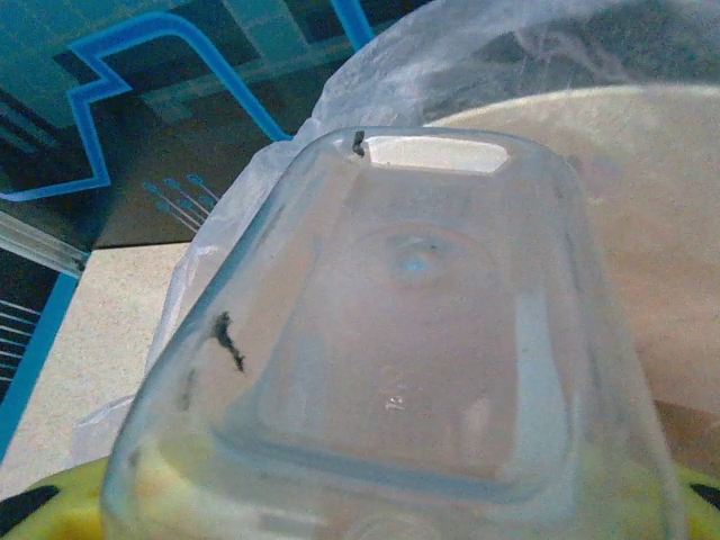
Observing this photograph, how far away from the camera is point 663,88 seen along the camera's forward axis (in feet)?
0.381

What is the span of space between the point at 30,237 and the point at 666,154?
2.774 feet

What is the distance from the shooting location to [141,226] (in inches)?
24.67

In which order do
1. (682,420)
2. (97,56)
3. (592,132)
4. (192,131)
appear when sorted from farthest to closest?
1. (192,131)
2. (97,56)
3. (682,420)
4. (592,132)

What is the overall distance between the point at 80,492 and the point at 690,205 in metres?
0.173

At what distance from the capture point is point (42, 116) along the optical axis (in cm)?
42.7

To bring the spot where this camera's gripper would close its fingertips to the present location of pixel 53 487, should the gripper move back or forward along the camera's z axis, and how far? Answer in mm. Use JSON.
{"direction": "back", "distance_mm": 31}

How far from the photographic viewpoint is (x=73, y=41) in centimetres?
33.5

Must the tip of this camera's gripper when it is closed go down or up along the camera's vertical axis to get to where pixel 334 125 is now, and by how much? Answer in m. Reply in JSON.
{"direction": "up", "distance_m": 0.085}

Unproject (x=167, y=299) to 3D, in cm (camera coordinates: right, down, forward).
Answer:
(-6.7, 0.9, 15.2)

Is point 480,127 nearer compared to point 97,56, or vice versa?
point 480,127

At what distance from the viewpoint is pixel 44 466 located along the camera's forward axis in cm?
57.5

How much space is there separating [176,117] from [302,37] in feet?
0.529

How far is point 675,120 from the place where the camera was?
12.0cm

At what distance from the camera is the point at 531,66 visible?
12.9 centimetres

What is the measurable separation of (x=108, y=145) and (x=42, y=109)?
0.061m

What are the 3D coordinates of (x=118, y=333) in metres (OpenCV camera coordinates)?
(-0.346, 0.084, 0.623)

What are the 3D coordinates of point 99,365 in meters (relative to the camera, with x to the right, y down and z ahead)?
(-0.367, 0.127, 0.612)

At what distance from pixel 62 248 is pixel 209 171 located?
44.7 cm

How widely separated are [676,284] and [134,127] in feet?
1.469

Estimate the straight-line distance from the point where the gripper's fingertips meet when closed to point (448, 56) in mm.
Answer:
113

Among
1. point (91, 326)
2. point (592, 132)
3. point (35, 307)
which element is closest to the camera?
point (592, 132)

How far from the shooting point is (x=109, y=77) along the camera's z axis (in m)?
0.363

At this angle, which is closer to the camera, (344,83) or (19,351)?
(344,83)

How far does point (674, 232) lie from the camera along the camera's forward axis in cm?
15.4

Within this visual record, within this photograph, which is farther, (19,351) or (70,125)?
(19,351)

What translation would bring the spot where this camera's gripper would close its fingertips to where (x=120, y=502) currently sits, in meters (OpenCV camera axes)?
(-0.034, -0.004, -0.034)
